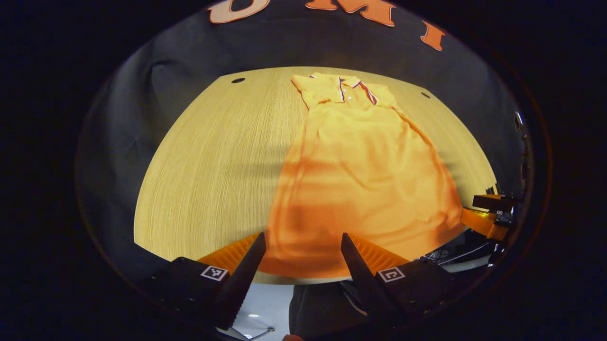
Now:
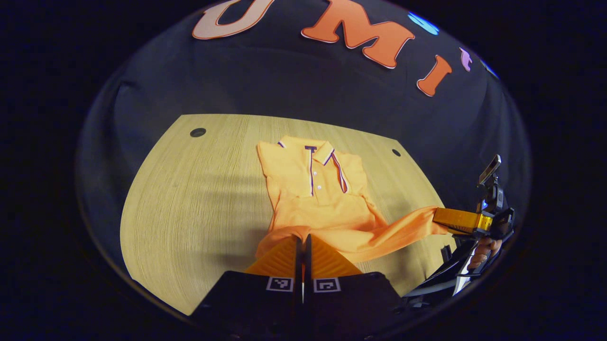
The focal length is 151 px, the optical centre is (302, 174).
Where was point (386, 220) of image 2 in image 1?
[422, 129]
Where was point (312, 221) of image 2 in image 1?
[346, 116]
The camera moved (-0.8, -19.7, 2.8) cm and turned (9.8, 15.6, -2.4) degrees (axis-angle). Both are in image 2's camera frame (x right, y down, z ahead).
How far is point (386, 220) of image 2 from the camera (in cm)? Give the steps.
In image 1: (422, 129)
Lens distortion: too large to triangulate
Depth: about 33.0 cm
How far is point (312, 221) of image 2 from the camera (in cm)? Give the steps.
In image 1: (346, 116)
Lens distortion: too large to triangulate
Depth: about 30.0 cm
